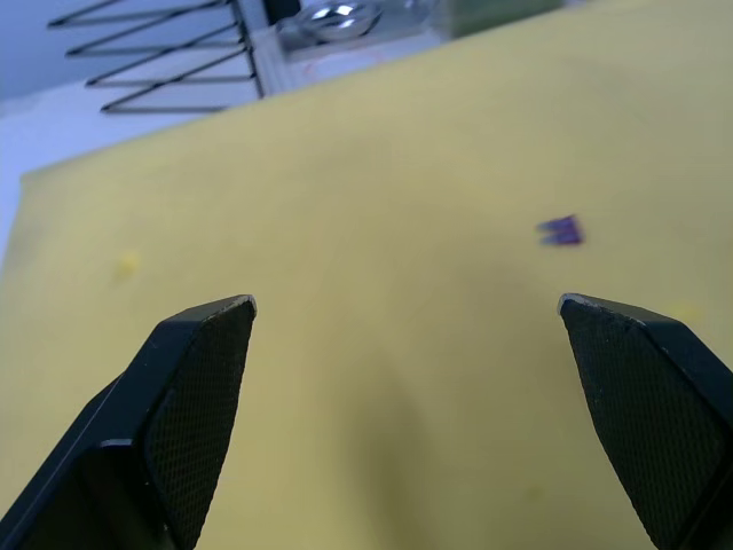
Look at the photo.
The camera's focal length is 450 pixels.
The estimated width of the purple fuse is 0.8 in.
